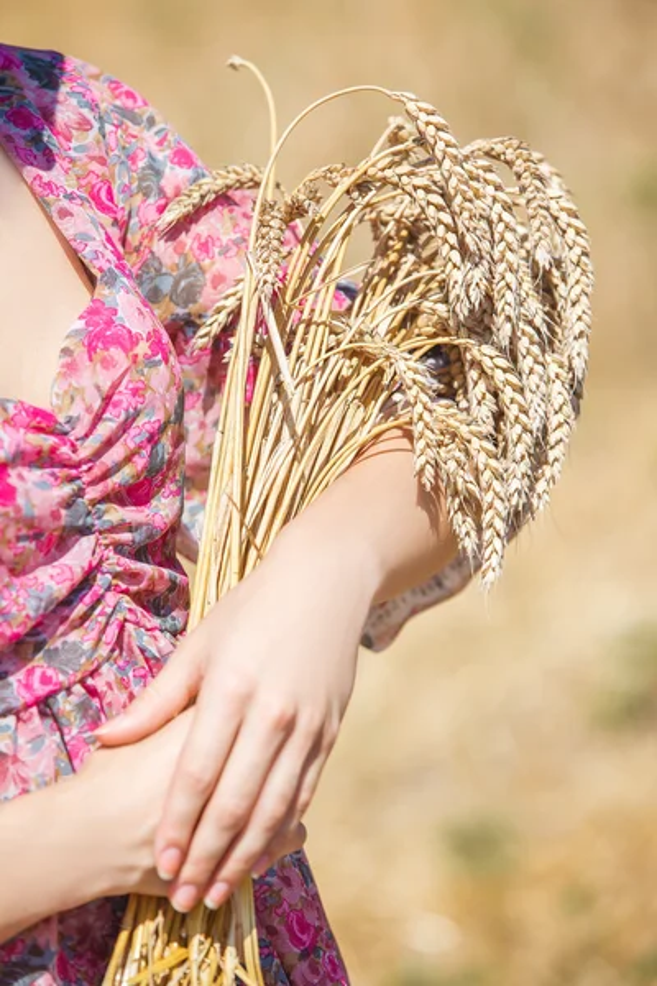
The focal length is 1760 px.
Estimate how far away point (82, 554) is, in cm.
72.5
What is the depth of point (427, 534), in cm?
75.8
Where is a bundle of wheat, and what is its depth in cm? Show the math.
Location: (381, 370)
Endpoints: (158, 981), (473, 147)
Size in the image = √((473 - 158)² + (981 - 147)²) = 892 px
Physical size ≈ 38.0 cm
Distance = focal length · physical size / size in the image = 1760 · 38.0 / 892 = 75.0 cm
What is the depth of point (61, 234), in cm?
77.3
